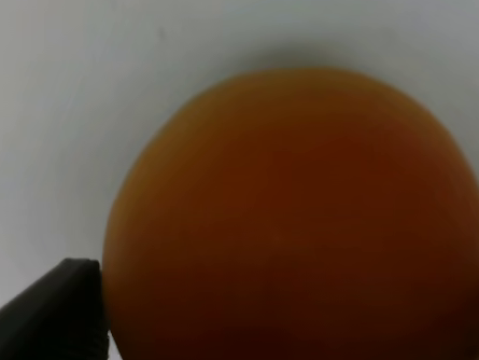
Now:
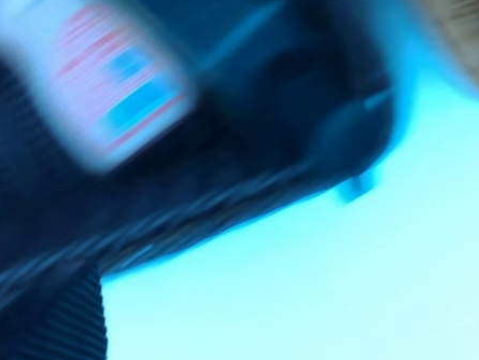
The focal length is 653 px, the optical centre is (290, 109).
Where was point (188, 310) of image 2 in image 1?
out of view
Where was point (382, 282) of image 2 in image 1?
out of view
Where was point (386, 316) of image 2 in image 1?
out of view
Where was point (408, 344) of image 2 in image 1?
out of view
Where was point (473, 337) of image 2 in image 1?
out of view
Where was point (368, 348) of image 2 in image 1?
out of view
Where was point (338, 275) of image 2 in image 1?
out of view
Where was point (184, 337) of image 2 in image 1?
out of view
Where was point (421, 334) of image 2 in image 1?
out of view
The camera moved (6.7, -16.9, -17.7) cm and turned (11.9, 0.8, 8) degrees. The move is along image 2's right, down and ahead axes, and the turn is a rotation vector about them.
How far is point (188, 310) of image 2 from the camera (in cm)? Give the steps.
Same point in image 1: out of view, so can't triangulate
Estimated depth ≈ 30.0 cm
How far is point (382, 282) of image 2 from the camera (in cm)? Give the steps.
Same point in image 1: out of view, so can't triangulate
Estimated depth ≈ 30.5 cm
